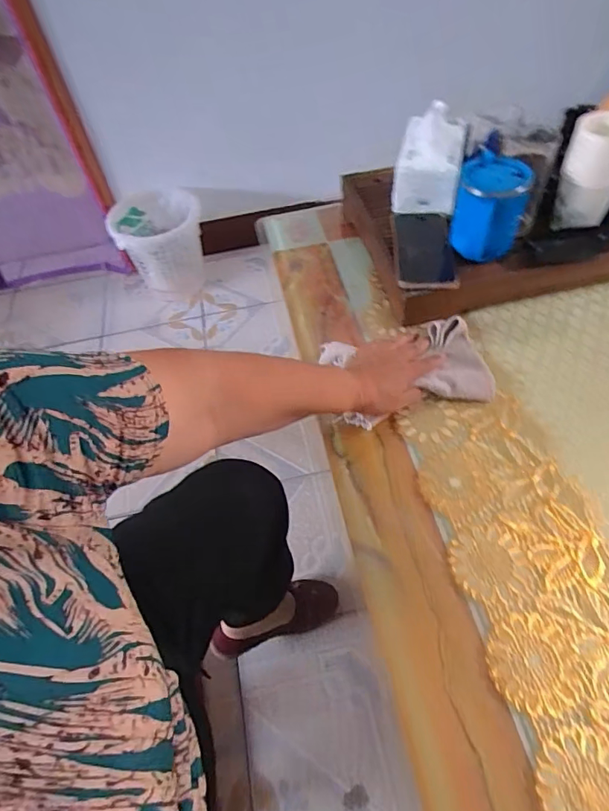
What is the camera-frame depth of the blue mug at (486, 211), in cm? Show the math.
Edges: (504, 155), (469, 262)
Physical size parallel to the image plane ≈ 14.8 cm
Size in the image = √((504 − 469)² + (262 − 155)²) = 113 px
Focal length ≈ 460 px
Distance from the camera = focal length × physical size ÷ size in the image = 460 × 14.8 ÷ 113 = 60.2 cm
